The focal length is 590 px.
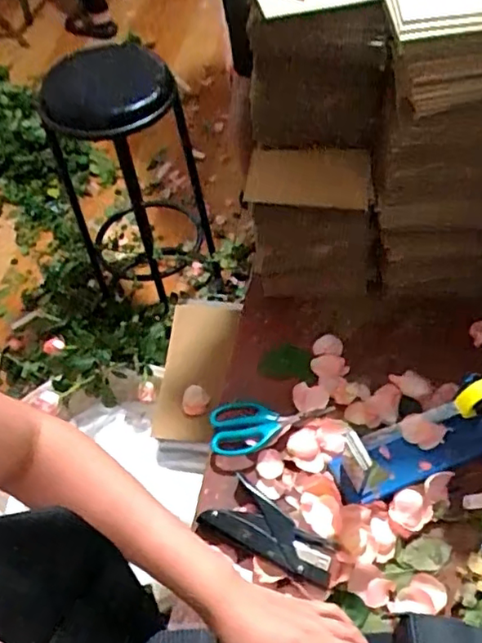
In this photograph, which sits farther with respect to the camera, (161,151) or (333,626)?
(161,151)

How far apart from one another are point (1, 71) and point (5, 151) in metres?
0.307

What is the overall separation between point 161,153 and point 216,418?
5.219 ft

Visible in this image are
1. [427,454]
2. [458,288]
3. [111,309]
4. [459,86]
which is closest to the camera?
[459,86]

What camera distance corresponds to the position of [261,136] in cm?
73.7

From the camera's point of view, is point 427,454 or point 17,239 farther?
point 17,239

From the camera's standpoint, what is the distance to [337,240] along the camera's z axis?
0.771 m

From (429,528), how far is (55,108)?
1.168m

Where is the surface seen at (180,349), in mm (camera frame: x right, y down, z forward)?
(-93, 43, 897)

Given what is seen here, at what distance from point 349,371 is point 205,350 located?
22.7 cm

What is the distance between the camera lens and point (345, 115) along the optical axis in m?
0.645

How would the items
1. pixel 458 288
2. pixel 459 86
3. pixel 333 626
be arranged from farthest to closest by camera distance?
pixel 458 288 → pixel 459 86 → pixel 333 626

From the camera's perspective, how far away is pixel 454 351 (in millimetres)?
798

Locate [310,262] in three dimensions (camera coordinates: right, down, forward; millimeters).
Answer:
(95, -79, 797)

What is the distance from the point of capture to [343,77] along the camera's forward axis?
616 mm

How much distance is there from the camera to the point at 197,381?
855 mm

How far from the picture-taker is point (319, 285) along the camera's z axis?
0.808 meters

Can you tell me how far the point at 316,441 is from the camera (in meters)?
0.698

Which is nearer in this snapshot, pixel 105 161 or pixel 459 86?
pixel 459 86

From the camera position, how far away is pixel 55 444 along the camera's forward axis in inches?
19.88

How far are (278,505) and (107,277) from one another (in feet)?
4.373

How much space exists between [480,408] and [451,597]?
20.4cm

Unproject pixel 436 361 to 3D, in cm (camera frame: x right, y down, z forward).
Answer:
(27.0, 5.6, 80.2)
